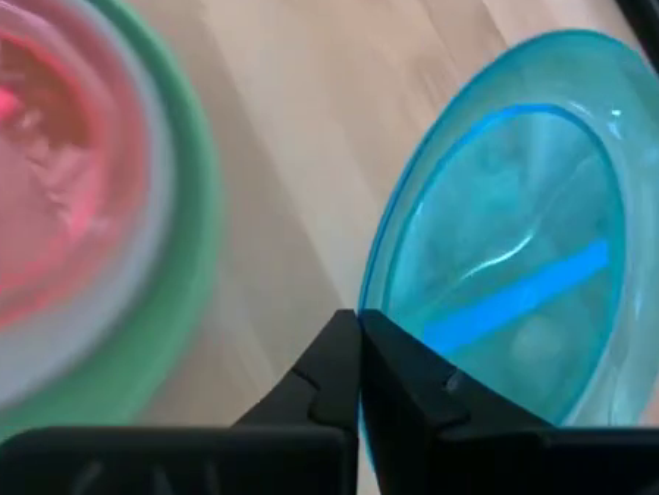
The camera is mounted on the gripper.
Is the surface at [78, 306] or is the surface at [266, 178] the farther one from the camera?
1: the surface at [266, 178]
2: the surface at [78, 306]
1
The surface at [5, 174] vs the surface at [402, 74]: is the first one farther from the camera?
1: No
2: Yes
1
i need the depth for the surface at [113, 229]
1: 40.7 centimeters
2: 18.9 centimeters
2
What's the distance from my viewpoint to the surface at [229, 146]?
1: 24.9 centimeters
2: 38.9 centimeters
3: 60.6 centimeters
1
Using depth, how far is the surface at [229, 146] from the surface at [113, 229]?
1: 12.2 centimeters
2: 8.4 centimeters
2
